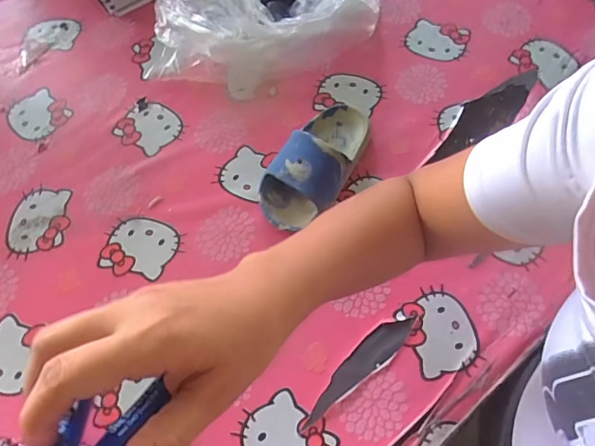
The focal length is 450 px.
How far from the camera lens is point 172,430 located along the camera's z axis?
0.628 feet

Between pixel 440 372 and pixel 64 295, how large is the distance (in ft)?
1.311

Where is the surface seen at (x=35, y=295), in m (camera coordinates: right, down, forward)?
(-0.285, 0.079, 0.488)

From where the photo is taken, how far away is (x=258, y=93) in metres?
0.598

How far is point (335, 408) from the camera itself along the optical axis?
0.424 metres

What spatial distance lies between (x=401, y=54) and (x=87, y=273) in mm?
484

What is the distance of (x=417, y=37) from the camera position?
2.029 ft

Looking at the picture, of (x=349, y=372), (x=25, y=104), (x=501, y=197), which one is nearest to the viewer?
(x=501, y=197)

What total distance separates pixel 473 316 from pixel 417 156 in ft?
0.652

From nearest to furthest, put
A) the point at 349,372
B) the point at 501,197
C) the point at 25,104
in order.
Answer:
1. the point at 501,197
2. the point at 349,372
3. the point at 25,104

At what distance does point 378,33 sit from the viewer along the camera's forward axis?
2.045 ft

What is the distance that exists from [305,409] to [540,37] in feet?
1.839

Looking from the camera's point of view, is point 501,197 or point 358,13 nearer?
point 501,197

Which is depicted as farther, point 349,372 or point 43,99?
point 43,99

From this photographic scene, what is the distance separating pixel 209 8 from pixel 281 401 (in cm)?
49.1

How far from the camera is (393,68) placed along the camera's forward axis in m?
0.597

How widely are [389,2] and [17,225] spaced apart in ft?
1.880

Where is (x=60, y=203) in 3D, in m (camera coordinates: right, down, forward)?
(-0.285, -0.024, 0.539)

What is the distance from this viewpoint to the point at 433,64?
599 mm

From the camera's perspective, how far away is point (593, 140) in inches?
8.34

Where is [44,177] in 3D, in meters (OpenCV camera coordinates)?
(-0.313, -0.056, 0.556)

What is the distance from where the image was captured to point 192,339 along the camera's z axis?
19.9 centimetres

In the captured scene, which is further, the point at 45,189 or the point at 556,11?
the point at 556,11
